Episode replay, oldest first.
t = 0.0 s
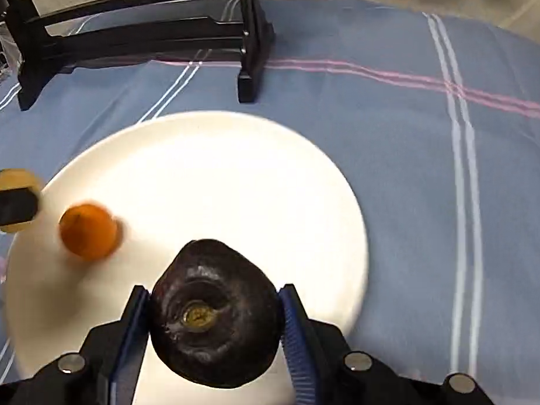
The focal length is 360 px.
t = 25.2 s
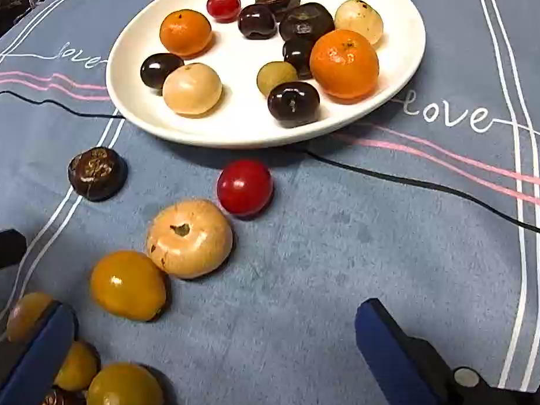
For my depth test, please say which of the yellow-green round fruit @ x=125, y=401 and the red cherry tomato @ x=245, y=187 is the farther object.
the red cherry tomato
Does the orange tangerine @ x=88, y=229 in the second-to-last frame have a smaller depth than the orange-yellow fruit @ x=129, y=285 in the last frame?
no
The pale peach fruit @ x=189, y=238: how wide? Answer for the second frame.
4.6 centimeters
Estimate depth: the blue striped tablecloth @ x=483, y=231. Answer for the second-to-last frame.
20.4 centimeters
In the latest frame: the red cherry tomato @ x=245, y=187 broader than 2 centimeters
yes
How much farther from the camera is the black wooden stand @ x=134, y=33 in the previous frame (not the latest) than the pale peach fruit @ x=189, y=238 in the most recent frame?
23.4 centimeters
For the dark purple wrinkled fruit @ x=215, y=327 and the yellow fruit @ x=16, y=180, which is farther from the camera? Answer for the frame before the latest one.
the yellow fruit
